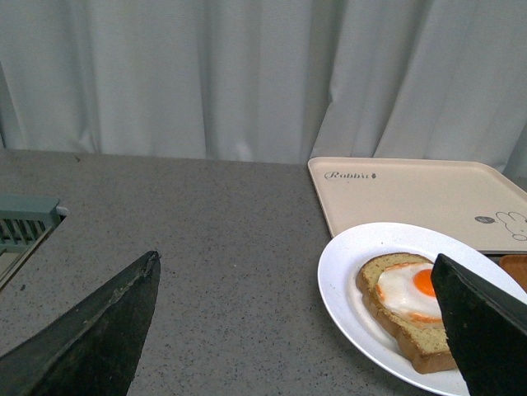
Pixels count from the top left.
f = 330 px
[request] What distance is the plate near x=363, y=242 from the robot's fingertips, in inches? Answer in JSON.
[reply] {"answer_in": 13.6}
